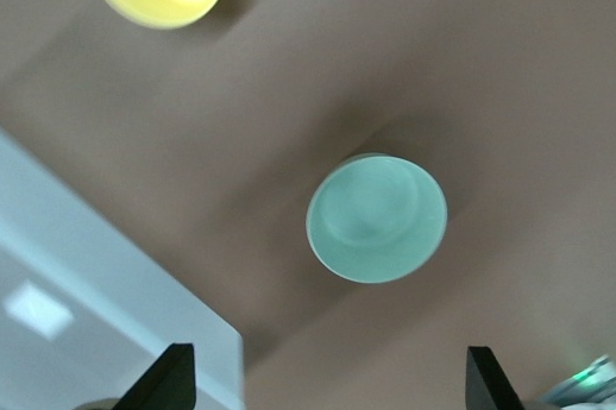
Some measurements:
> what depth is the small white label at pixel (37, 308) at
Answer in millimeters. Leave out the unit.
419
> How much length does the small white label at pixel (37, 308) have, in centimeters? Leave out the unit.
5.4
